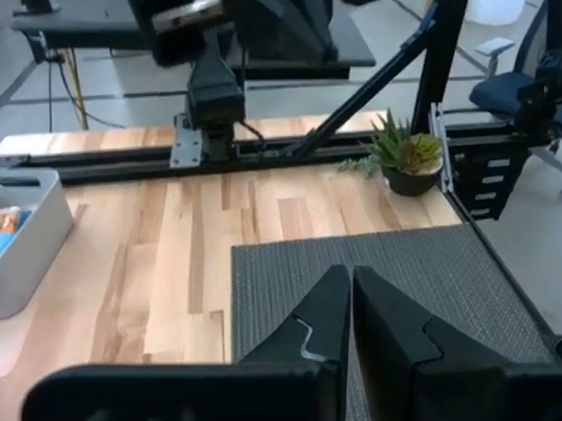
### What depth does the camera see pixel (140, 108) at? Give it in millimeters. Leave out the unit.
2671

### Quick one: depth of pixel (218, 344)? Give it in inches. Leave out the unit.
17.4

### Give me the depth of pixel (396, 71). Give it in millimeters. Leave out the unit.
600

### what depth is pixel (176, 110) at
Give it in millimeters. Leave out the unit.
2647

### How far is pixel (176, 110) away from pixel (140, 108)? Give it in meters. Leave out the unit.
0.242

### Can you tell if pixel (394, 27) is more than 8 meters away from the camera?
Nope.

